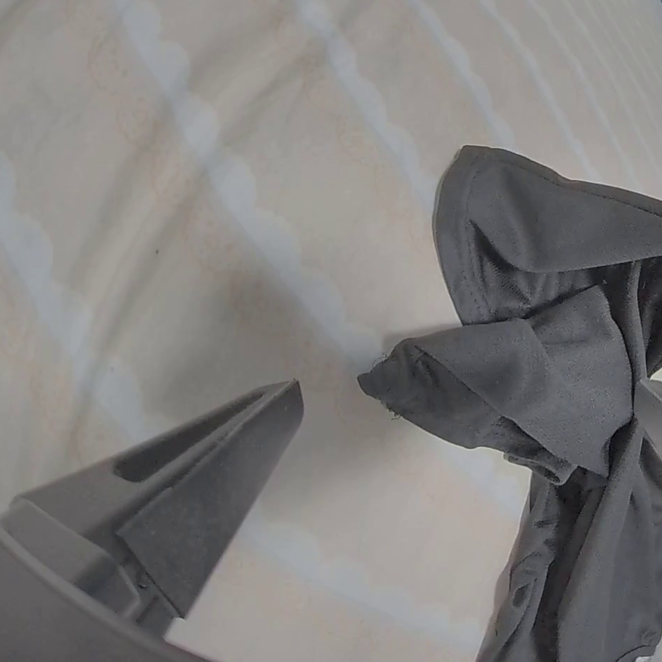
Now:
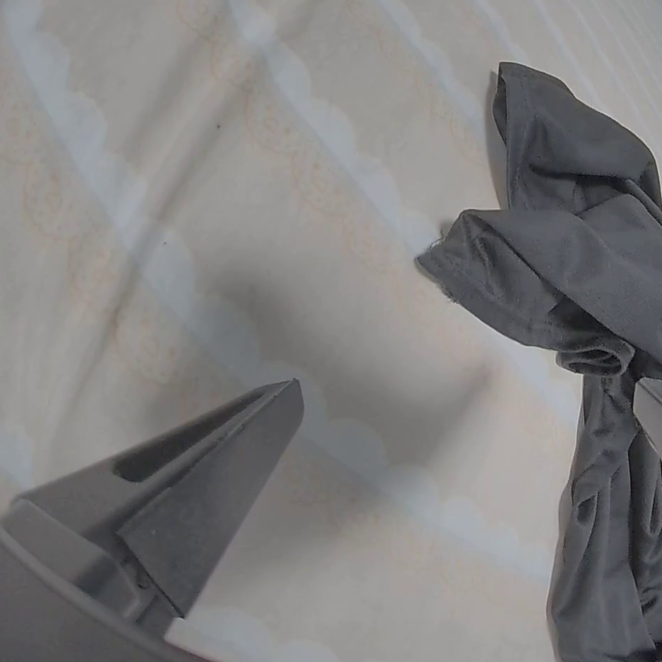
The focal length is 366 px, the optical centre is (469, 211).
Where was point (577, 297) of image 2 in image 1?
[520, 422]
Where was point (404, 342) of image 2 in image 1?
[340, 454]
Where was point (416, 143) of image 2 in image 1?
[367, 249]
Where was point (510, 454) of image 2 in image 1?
[445, 546]
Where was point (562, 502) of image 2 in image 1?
[499, 583]
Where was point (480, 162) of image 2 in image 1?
[439, 261]
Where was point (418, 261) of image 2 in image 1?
[359, 379]
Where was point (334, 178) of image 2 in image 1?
[275, 297]
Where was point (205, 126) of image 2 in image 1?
[145, 250]
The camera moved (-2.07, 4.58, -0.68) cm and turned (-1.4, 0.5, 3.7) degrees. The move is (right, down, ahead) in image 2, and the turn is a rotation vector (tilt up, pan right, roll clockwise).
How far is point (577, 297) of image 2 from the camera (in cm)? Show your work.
Match in image 1: (520, 422)
Lens distortion: too large to triangulate
Depth by eye ~ 14.9 cm
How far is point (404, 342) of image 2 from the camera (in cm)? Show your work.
Match in image 1: (340, 454)
Lens distortion: too large to triangulate
Depth by eye ~ 13.1 cm
